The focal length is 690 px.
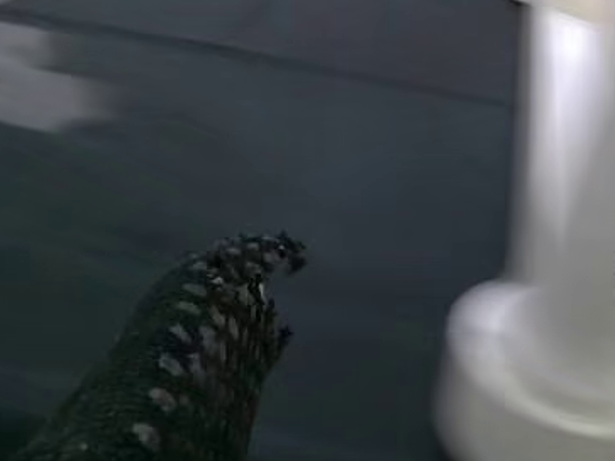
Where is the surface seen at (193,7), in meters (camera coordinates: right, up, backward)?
(-0.078, 0.155, -0.481)

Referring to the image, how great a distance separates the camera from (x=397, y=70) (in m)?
0.421

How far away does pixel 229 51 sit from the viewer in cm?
42.3

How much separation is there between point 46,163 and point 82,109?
0.173 ft

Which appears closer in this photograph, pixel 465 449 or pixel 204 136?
pixel 465 449

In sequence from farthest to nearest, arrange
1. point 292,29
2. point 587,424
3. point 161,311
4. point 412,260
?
point 292,29
point 412,260
point 587,424
point 161,311

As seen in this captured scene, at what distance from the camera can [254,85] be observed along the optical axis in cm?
38.7

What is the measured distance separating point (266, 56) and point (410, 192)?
16.1 cm

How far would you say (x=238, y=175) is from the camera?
310 mm

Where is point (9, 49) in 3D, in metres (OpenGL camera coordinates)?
(-0.165, 0.101, -0.398)

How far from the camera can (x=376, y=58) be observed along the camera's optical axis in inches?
17.05

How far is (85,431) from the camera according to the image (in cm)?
6.4

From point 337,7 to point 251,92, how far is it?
164 millimetres

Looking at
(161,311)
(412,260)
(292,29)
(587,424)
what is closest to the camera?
(161,311)

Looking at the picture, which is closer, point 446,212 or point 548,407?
point 548,407

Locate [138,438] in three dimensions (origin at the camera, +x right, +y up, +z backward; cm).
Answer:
(-1.5, -1.9, -6.4)

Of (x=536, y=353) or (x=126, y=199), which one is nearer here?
(x=536, y=353)

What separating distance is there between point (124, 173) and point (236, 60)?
13.9cm

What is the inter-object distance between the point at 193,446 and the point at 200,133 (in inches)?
11.11

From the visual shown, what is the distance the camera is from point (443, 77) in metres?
0.417

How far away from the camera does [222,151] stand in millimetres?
326

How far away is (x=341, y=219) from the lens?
287 mm

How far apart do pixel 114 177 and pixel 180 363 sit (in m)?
0.243
